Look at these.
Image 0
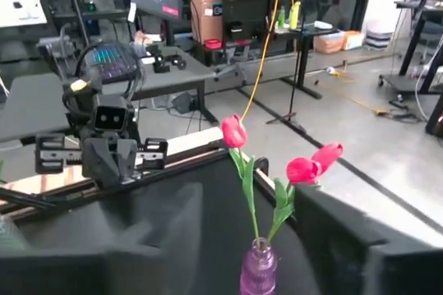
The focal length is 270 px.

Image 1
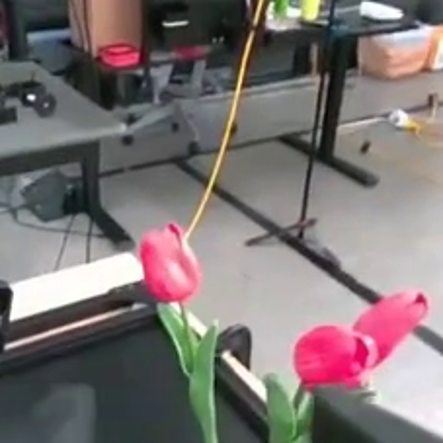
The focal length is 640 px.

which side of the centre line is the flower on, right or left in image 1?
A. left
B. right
B
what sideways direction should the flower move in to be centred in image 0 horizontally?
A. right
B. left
B
